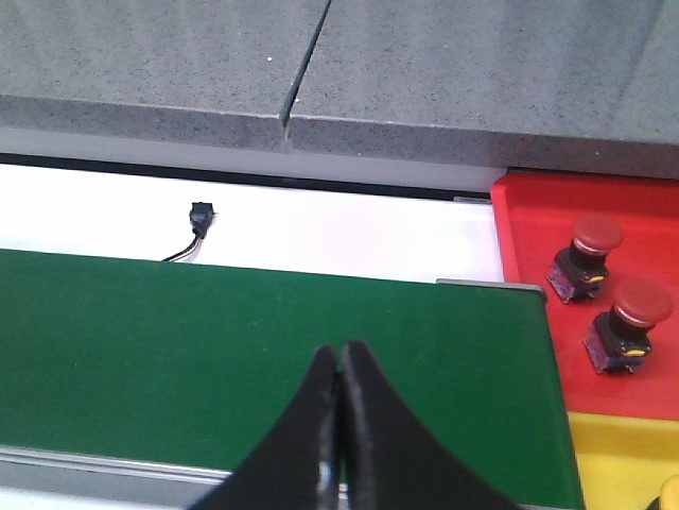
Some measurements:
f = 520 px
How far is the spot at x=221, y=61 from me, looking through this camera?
About 562 mm.
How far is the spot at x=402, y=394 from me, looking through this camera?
About 324 mm.
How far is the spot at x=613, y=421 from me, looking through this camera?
About 350 mm.
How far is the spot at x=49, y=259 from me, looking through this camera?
About 401 mm.
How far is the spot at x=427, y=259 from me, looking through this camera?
About 495 mm.
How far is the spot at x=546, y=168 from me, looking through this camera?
About 494 mm.
